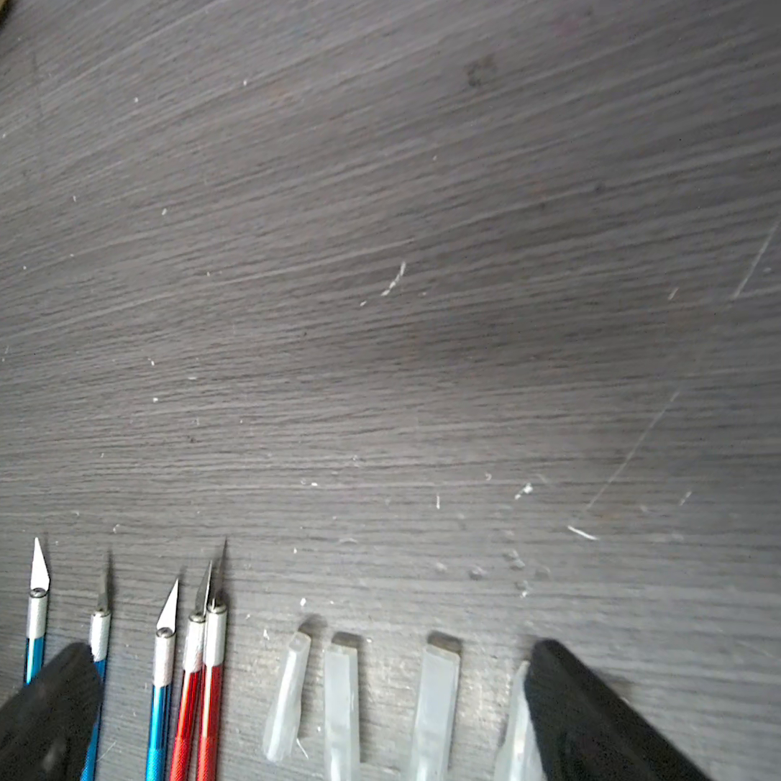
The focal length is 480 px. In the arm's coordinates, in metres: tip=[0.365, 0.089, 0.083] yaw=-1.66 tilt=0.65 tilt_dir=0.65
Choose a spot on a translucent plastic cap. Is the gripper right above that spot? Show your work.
Translucent plastic cap: pixel (285, 713)
Where the gripper would land: (425, 554)
Gap right in the image ≈ -0.050 m
Gap up in the image ≈ -0.061 m
Image right, in the arm's axes = (cos(yaw), sin(yaw)) = (cos(-1.66), sin(-1.66)) = (-0.089, -0.996)
Image up, in the arm's axes = (-sin(yaw), cos(yaw)) = (0.996, -0.089)
Move = gap right × image right + gap up × image up = -0.050 × (-0.089, -0.996) + (-0.061) × (0.996, -0.089) = (-0.056, 0.055) m
Target = tip + move = (0.365, 0.089) + (-0.056, 0.055) = (0.309, 0.144) m
Distance to move = √((-0.056)² + 0.055²) = 0.078 m
Lined up (within 0.02 m)? 0.078 ≥ 0.02, so no
